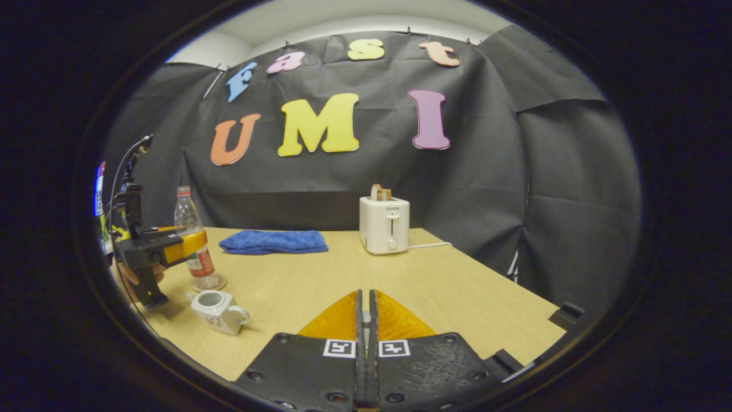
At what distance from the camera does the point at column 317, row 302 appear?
Depth: 30.6 cm.

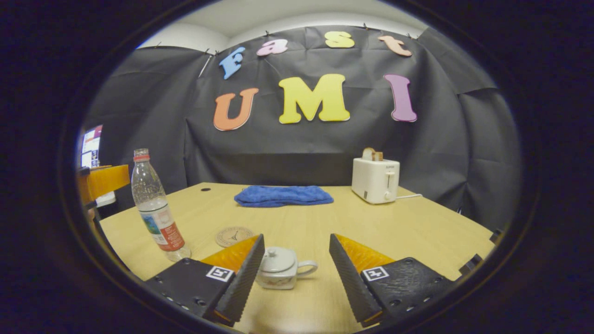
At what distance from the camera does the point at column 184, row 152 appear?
Depth: 80.9 cm.

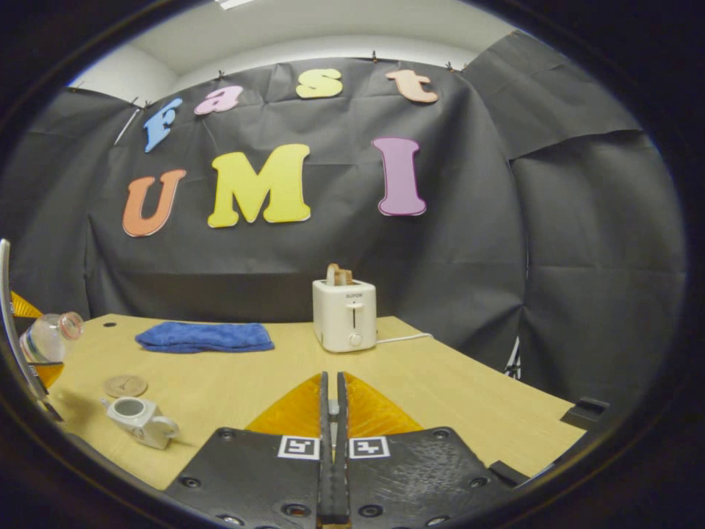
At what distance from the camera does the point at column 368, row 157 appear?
Depth: 74.1 cm.

